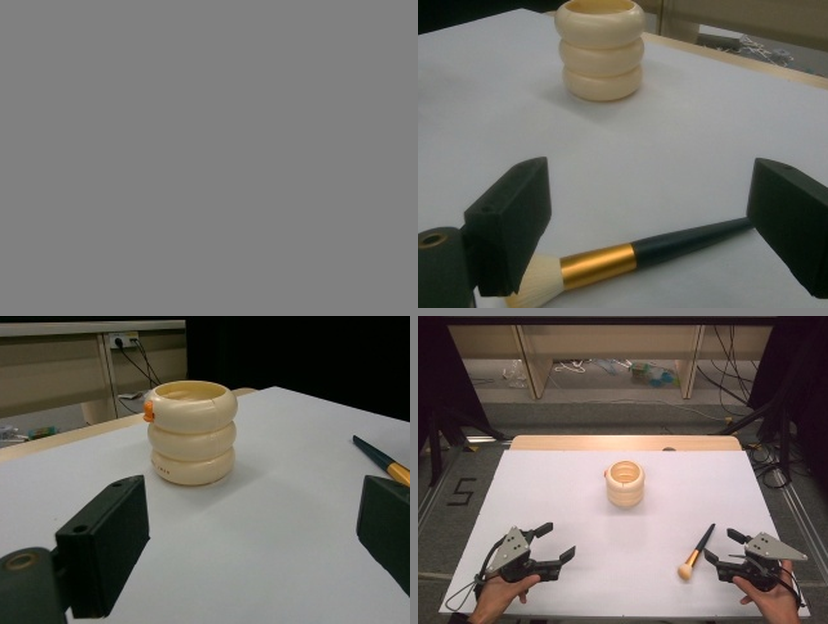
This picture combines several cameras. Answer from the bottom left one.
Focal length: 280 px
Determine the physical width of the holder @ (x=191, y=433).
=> approximately 9.6 cm
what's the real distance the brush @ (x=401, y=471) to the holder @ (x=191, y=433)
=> approximately 25.7 cm
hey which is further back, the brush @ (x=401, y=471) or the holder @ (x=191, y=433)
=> the brush
